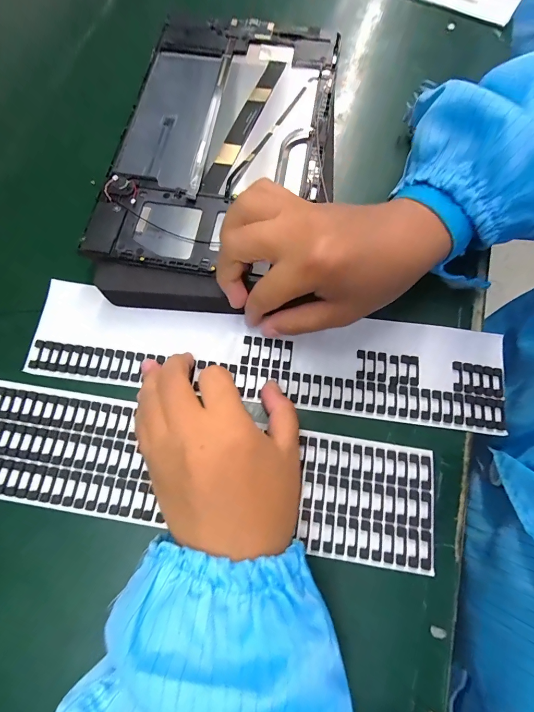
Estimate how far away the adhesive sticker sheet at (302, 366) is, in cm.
22.7
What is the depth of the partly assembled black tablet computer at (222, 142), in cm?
25.0
